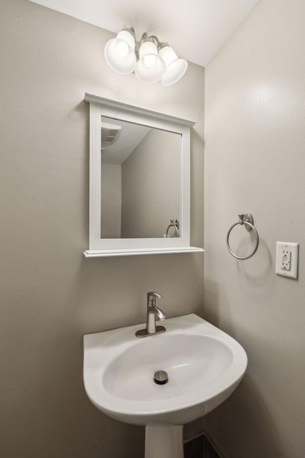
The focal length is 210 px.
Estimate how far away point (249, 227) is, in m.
0.942
